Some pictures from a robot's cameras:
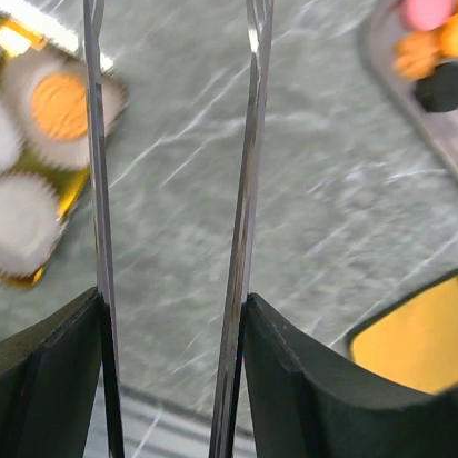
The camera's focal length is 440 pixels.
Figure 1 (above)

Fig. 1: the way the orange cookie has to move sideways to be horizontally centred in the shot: right.
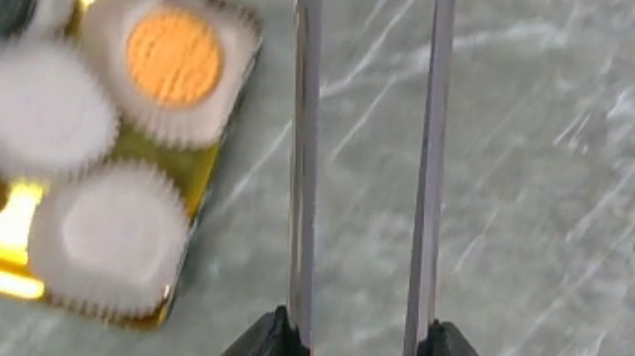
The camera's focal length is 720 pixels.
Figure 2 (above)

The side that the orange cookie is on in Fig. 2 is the left.
